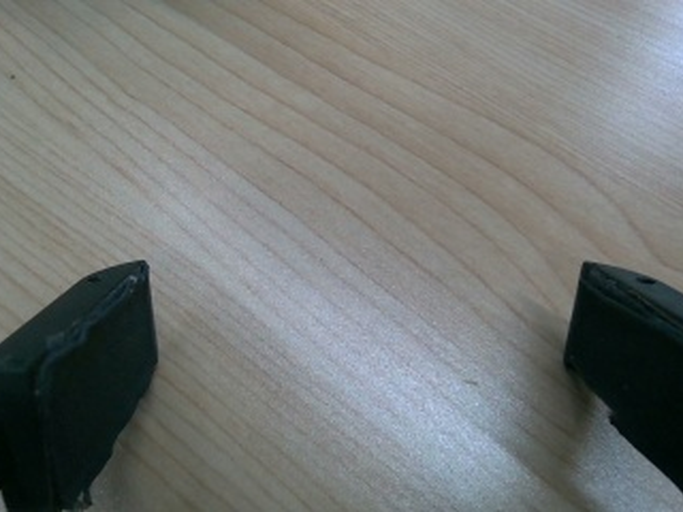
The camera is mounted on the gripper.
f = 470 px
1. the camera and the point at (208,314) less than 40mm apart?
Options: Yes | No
No
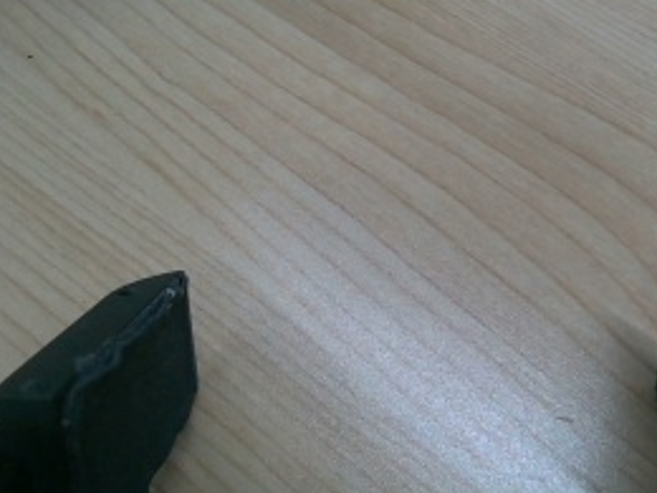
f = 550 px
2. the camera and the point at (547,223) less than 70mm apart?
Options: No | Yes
No
